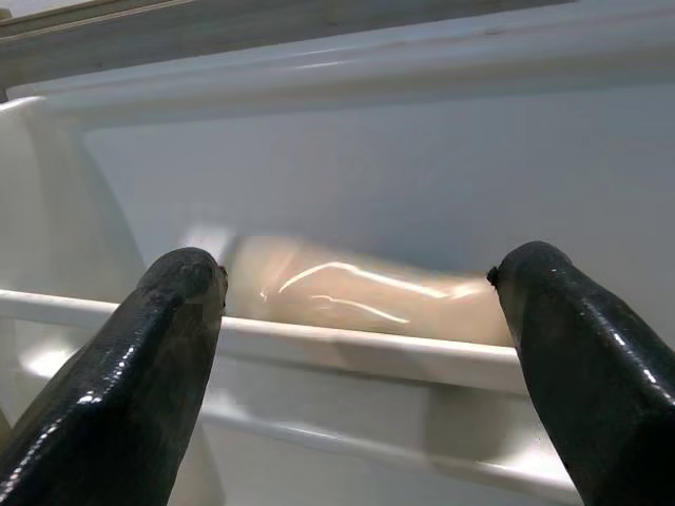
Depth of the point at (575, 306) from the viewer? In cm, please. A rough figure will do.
7 centimeters

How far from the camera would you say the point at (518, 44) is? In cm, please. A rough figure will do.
16 centimeters

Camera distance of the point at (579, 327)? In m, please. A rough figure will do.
0.07 meters

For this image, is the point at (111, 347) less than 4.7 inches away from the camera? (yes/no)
yes

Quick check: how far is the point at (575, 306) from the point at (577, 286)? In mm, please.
5 millimeters

